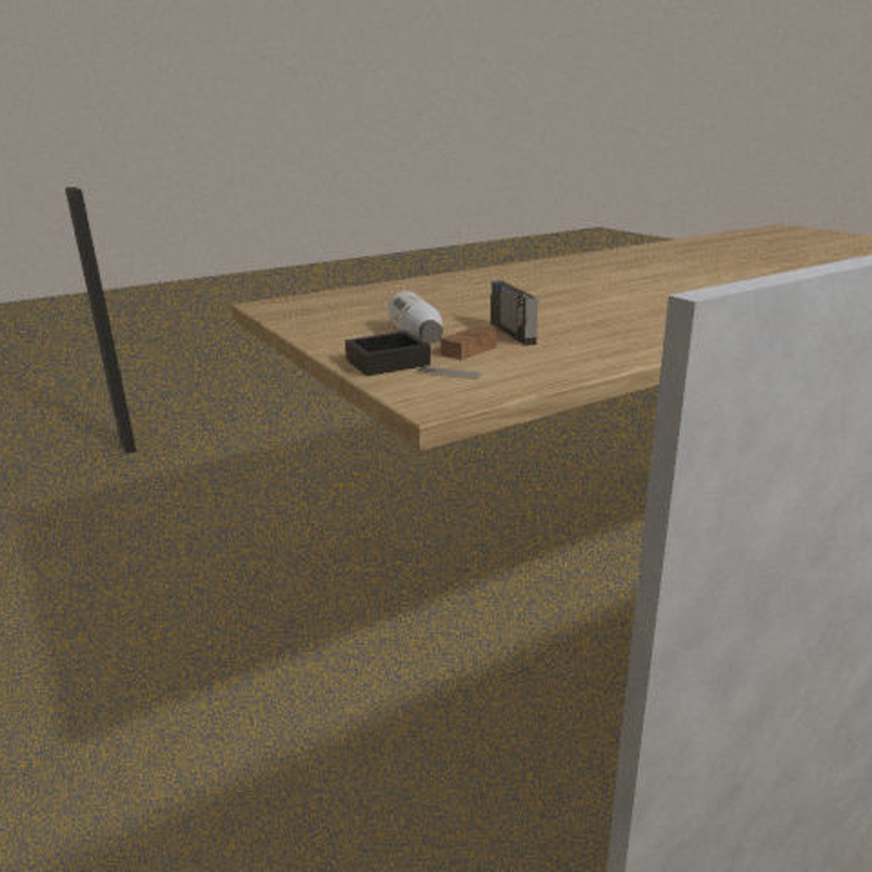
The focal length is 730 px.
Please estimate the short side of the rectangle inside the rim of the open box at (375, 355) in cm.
6
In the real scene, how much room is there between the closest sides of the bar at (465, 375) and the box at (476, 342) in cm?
5
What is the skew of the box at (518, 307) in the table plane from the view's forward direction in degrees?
18
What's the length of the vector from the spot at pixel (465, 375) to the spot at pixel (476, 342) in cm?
10
